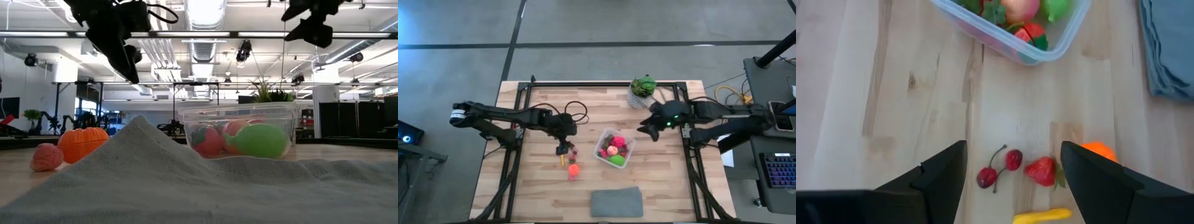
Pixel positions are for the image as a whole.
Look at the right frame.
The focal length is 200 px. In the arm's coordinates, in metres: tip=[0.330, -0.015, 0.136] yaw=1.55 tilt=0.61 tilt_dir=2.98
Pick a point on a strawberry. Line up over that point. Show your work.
Strawberry: at (1042, 171)
Going straight down, the gripper lands at: (994, 158)
Gap right in the picture ≈ 0.049 m
Gap up in the picture ≈ -0.015 m
Picture right, in the arm's axes = (cos(yaw), sin(yaw)) = (cos(1.55), sin(1.55)) = (0.021, 1.000)
Picture up, in the arm's axes = (-sin(yaw), cos(yaw)) = (-1.000, 0.021)
Move = gap right * picture right + gap up * picture up = 0.049 * (0.021, 1.000) + (-0.015) * (-1.000, 0.021) = (0.016, 0.049) m
Target = tip + move = (0.330, -0.015) + (0.016, 0.049) = (0.346, 0.034) m
Length of the move = sqrt(0.016^2 + 0.049^2) = 0.052 m
Already lined up (within 0.02 m)? 0.052 >= 0.02, so no
